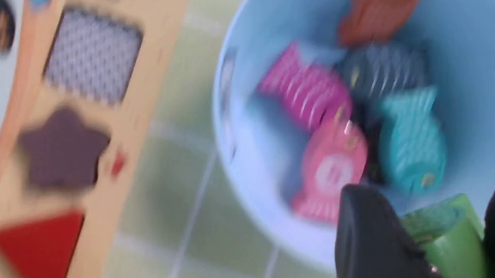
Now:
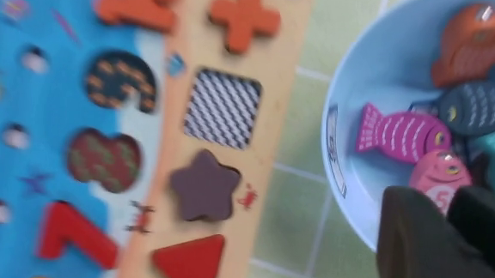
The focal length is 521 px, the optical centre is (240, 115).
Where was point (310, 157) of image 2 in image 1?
[195, 120]
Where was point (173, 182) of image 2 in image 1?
[24, 142]
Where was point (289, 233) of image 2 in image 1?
[164, 207]
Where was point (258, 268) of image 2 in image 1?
[124, 246]
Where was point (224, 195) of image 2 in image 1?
[88, 160]
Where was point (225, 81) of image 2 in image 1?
[100, 21]
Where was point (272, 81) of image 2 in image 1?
[156, 26]
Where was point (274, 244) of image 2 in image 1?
[146, 219]
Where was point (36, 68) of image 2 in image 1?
out of view
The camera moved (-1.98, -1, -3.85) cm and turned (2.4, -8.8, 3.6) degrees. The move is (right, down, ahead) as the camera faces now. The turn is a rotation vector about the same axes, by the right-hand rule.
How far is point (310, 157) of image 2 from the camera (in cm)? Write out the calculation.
Same point in image 1: (195, 120)
Lens distortion: small
Without the rotation = (195, 120) rotated by (-2.4, 8.8, -3.6) degrees = (276, 142)
Parallax in x = 276 - 310 = -34 px
Pixels from centre = 276 - 240 = 36 px
Depth = (focal length * move right - pixels from centre * move ahead) / parallax = (521 * (-1.98) - 36 * (-3.85)) / (-34) = (-1031.58 - (-138.6)) / (-34) = -892.98 / (-34) = 26.3 cm
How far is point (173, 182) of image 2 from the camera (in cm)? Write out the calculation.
Same point in image 1: (24, 142)
Lens distortion: small
Without the rotation = (24, 142) rotated by (-2.4, 8.8, -3.6) degrees = (115, 173)
Parallax in x = 115 - 173 = -58 px
Pixels from centre = 115 - 240 = -125 px
Depth = (focal length * move right - pixels from centre * move ahead) / parallax = (521 * (-1.98) - (-125) * (-3.85)) / (-58) = (-1031.58 - 481.25) / (-58) = -1512.83 / (-58) = 26.1 cm
